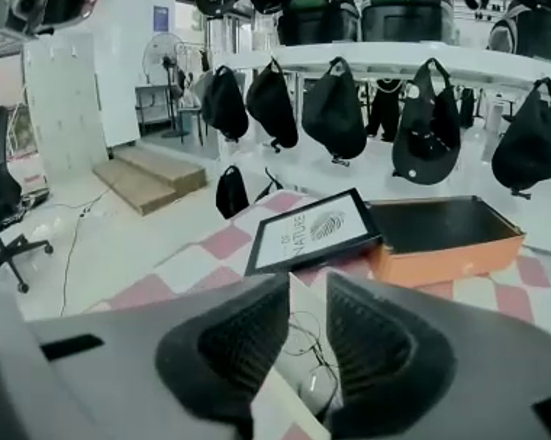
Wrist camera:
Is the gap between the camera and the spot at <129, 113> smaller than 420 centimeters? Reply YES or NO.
YES
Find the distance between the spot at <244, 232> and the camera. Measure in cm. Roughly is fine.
roughly 44 centimeters
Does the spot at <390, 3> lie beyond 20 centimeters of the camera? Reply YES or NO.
YES
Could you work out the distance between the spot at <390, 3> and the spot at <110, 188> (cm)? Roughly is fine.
roughly 268 centimeters
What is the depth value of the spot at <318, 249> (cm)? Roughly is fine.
roughly 31 centimeters
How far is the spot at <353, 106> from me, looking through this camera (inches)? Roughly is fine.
roughly 16 inches
